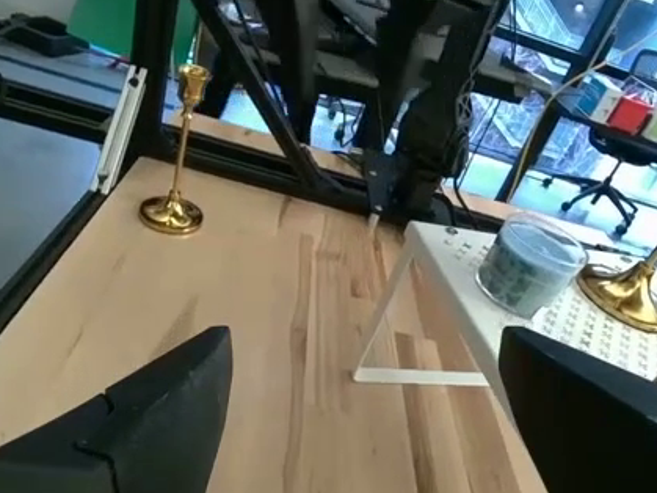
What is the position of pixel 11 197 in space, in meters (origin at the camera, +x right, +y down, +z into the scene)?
(-1.200, -0.187, 1.910)

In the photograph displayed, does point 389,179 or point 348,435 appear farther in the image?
point 389,179

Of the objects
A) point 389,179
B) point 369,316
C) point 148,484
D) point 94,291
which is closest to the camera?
point 148,484

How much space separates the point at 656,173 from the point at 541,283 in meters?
4.348

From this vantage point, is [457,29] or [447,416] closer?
[447,416]

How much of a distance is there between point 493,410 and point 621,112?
7.062ft

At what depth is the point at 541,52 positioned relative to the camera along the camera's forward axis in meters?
3.629

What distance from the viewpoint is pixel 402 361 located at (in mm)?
471

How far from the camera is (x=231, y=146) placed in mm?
697

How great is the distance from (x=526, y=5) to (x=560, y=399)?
13.076 feet

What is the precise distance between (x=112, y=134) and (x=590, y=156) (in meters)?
3.943

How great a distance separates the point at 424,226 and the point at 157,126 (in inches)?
16.18

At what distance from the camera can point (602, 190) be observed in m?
3.684

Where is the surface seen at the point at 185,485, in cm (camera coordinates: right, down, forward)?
(-2.2, 3.7, 7.8)

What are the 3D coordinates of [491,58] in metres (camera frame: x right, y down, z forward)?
(0.387, -0.444, 1.210)

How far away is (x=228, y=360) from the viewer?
10.0 centimetres

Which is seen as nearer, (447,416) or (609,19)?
(447,416)

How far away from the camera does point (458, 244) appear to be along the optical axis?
1.147 feet

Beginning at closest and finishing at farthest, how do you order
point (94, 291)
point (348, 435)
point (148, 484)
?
point (148, 484)
point (348, 435)
point (94, 291)

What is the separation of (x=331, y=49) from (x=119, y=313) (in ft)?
2.907

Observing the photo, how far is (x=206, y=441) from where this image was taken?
87mm

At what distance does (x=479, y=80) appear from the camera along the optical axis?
3.721 feet

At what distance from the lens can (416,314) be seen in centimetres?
53.8
